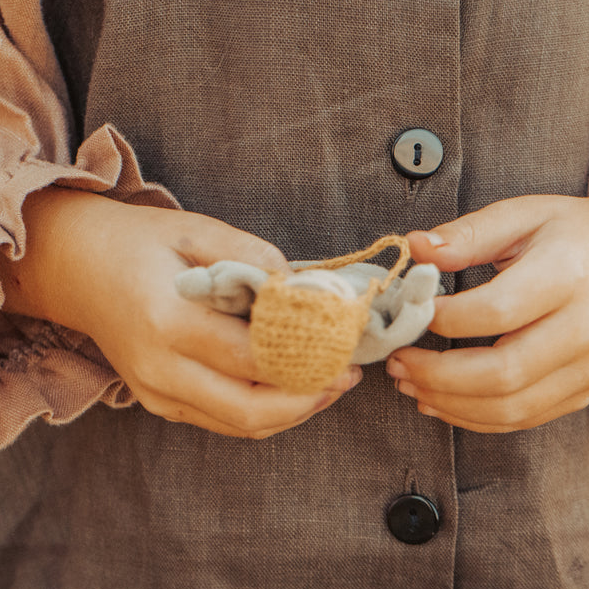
**Out of the ruffled cuff @ (2, 344) and the small gray fabric toy, which is closer in? Answer in a sentence.**
The small gray fabric toy sits closer.

**What's the as-the-crow-flies distance from the ruffled cuff @ (2, 344) to the small gray fabric toy @ (345, 282), in inches? No need to be exact. Answer in a sentence.**
It comes to 7 inches.

